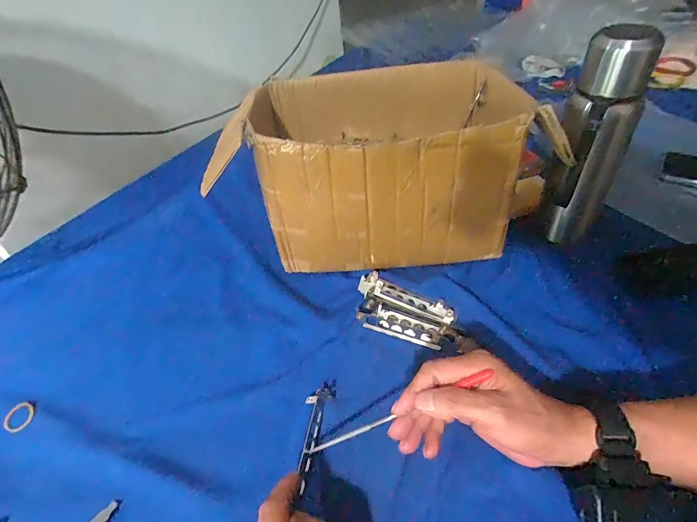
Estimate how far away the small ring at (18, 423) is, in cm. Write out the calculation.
Endpoints: (32, 401), (8, 432)
Physical span ≈ 4.2 cm
Apparent span = √((32 − 8)² + (432 − 401)²) = 39 px
Focal length ≈ 400 px
Distance = focal length × physical span ÷ apparent span = 400 × 4.2 ÷ 39 = 43.1 cm
